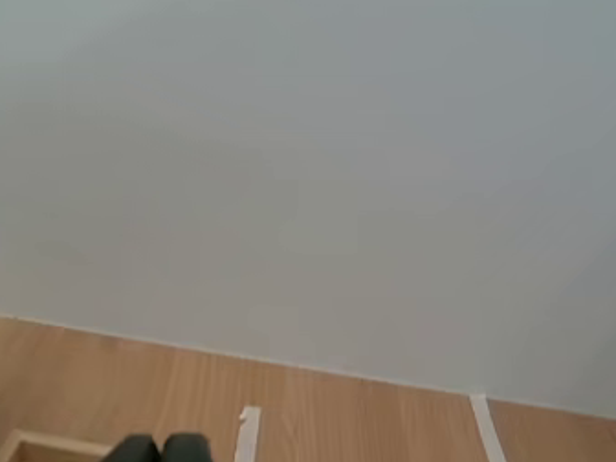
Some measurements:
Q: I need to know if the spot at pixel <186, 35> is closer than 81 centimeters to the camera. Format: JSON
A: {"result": true}
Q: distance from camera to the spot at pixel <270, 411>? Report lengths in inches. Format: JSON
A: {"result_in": 18.6}
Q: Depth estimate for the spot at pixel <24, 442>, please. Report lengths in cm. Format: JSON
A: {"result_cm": 37.0}
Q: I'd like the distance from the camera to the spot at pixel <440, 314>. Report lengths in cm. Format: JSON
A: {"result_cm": 51.0}
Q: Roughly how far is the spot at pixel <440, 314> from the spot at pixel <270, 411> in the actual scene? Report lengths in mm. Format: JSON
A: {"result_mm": 139}
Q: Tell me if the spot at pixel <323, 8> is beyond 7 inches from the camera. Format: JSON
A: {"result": true}
